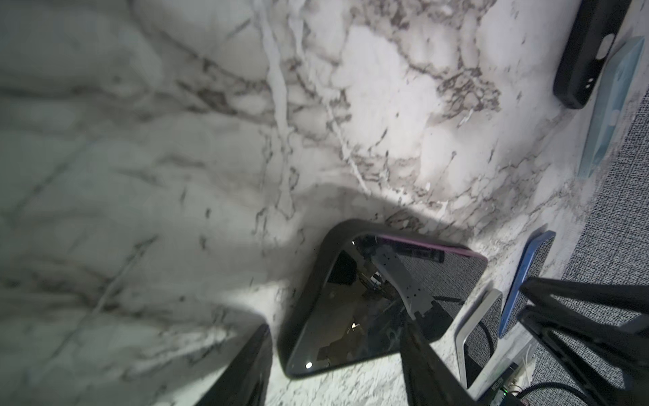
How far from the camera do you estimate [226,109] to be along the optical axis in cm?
6.7

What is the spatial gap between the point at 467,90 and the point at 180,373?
0.177 m

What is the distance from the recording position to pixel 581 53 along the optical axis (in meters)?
0.171

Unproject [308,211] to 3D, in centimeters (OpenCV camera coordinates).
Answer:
(-0.6, 0.3, 9.1)

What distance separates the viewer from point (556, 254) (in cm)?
37.9

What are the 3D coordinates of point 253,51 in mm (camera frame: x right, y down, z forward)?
(-20, -40, 67)

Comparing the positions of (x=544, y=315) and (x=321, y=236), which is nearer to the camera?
(x=321, y=236)

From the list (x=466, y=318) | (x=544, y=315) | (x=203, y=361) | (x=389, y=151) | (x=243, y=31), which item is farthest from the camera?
(x=466, y=318)

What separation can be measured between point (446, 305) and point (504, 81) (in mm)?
140

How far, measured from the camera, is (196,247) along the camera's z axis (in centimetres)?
7.3

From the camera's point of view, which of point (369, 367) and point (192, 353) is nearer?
point (192, 353)

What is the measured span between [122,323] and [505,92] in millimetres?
216

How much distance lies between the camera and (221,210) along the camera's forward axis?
0.242 ft

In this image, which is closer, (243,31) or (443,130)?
(243,31)

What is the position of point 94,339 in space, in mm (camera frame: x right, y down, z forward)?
(-64, 36, 65)

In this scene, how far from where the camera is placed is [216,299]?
0.081 metres

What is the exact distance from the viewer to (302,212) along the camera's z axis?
9.0 centimetres

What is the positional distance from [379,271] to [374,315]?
0.077 ft

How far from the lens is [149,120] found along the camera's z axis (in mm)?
59

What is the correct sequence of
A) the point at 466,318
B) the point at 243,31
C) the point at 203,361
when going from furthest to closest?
the point at 466,318, the point at 203,361, the point at 243,31

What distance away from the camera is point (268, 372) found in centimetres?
9.5

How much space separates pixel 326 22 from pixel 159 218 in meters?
0.076

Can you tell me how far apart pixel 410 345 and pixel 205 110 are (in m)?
0.097
